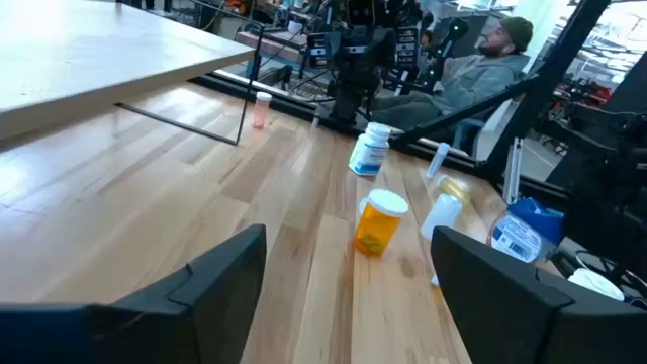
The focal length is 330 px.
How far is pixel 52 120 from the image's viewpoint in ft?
0.514

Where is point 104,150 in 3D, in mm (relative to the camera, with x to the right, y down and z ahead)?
(-269, -42, 395)

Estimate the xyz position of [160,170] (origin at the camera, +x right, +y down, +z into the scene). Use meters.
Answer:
(-0.201, -0.018, 0.396)

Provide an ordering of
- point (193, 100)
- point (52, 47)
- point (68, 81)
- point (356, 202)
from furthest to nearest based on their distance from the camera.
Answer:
1. point (193, 100)
2. point (356, 202)
3. point (52, 47)
4. point (68, 81)

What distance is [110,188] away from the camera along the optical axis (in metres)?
0.340

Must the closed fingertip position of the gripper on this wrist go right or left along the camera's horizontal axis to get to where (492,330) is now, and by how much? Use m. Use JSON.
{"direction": "right", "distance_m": 0.029}

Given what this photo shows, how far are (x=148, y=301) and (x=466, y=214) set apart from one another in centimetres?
56.8

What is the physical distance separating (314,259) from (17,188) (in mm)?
287

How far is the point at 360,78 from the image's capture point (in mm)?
682

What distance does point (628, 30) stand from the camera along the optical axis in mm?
3422

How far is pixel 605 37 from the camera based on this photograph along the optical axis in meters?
3.550

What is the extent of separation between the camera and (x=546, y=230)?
15.67 inches

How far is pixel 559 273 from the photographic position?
477 mm

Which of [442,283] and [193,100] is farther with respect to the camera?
[193,100]

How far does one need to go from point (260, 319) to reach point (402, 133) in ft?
1.861

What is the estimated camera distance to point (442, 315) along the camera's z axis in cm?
32.9

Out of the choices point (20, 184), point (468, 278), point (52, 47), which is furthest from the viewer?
point (20, 184)

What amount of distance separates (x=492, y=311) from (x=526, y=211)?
1.324ft

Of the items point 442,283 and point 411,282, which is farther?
point 411,282

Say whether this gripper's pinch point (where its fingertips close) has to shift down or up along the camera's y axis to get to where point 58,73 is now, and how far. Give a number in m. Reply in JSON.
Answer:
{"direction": "up", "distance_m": 0.083}

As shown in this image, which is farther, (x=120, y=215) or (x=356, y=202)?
(x=356, y=202)

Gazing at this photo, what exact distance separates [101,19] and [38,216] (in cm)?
20.2

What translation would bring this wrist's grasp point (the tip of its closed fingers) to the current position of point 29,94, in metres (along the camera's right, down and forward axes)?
(-0.150, -0.062, 0.044)

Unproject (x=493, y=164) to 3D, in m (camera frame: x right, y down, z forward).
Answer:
(0.381, -0.047, 0.739)

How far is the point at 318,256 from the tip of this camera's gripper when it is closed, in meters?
0.249

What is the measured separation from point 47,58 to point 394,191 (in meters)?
0.462

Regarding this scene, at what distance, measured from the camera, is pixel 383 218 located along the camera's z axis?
1.147 ft
